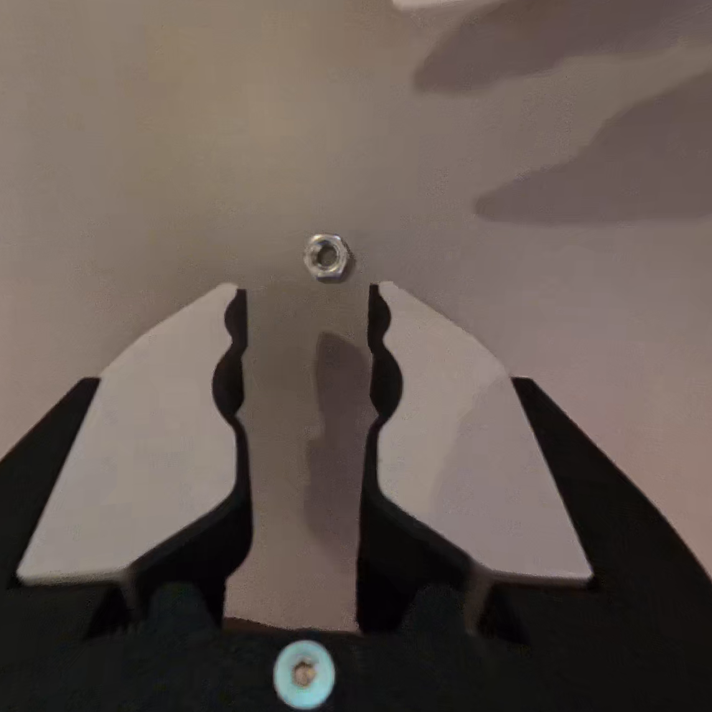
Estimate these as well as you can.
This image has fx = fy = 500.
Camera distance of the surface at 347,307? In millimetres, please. It's 199 millimetres away.
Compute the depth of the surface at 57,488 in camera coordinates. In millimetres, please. The surface at 57,488 sits about 70 millimetres away.
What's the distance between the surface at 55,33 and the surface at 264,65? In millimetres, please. Looks like 92 millimetres.
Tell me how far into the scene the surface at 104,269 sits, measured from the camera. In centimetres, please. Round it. Somewhere near 20 centimetres.
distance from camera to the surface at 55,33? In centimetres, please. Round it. 19 centimetres.
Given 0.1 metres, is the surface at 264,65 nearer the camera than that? no
